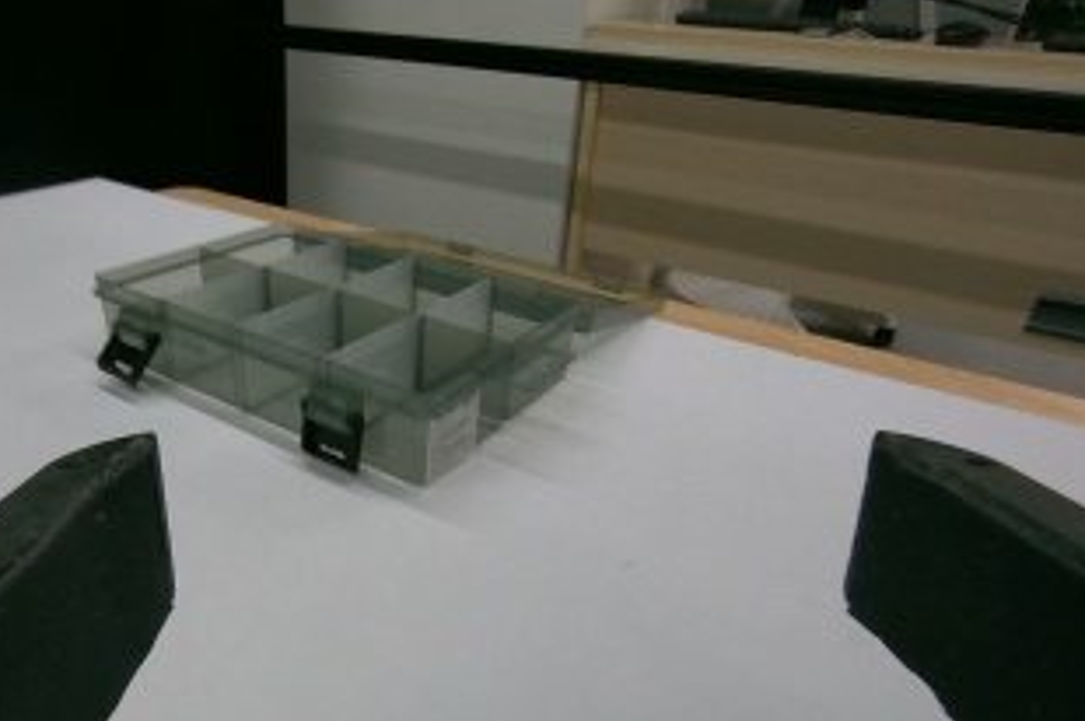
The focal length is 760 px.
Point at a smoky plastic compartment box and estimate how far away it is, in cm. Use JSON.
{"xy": [386, 348], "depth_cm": 31.7}
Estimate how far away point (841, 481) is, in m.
0.306
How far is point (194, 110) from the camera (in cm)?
116.3
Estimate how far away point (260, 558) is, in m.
0.250
